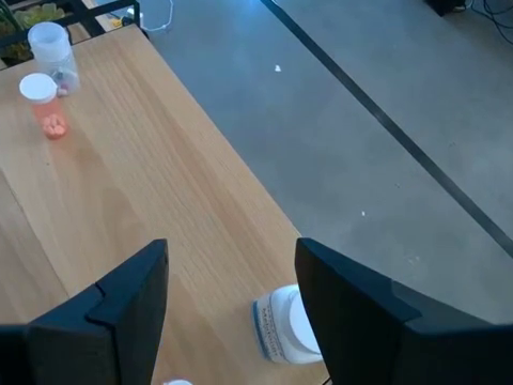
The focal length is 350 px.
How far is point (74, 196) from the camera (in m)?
0.30
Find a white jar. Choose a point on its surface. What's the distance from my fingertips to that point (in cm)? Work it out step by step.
Where the fingertips would meet: at (238, 253), depth ≈ 10.9 cm
White jar: at (290, 323), depth ≈ 20.7 cm
Ahead = object depth − fingertip depth = 20.7 − 10.9 = 9.8 cm
Right of the fingertips ≈ 4.0 cm
Down from the fingertips ≈ 5.9 cm
Straight-line distance = √(ahead² + right² + down²) = √(9.8² + 4.0² + 5.9²) = 12.1 cm
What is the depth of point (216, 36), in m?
1.79
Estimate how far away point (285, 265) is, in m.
0.30
